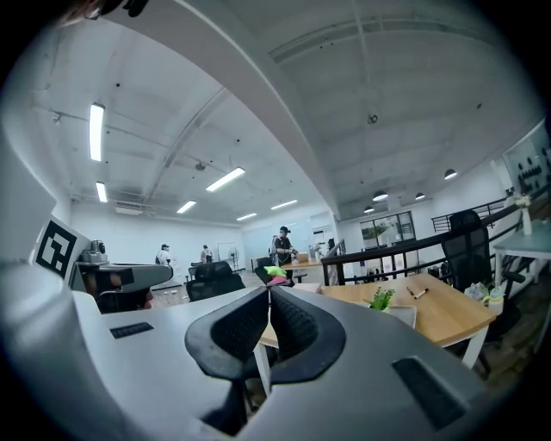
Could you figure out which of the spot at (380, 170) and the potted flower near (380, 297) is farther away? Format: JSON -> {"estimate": "spot at (380, 170)"}
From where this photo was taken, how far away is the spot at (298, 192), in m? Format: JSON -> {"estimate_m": 6.079}
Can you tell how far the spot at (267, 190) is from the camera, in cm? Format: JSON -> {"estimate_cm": 575.4}
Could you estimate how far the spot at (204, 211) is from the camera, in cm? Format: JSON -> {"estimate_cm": 593.8}
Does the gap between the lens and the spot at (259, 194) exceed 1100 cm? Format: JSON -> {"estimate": false}
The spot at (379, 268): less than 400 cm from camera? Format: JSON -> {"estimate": false}
